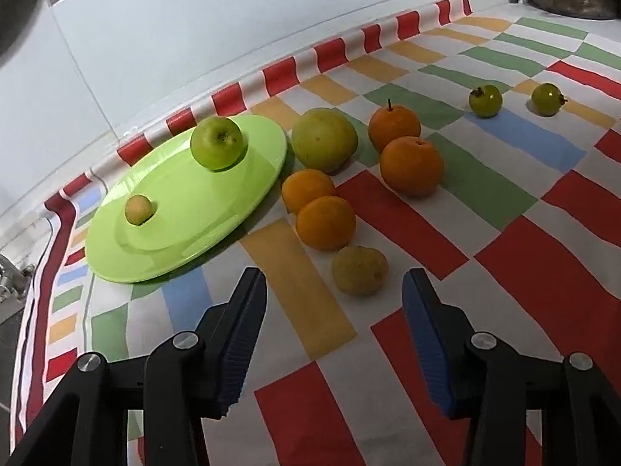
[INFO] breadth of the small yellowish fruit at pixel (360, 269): 30 mm
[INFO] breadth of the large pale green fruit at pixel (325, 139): 49 mm
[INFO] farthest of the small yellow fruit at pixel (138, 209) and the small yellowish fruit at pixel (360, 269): the small yellow fruit
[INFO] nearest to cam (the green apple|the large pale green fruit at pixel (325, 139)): the large pale green fruit
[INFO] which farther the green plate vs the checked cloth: the green plate
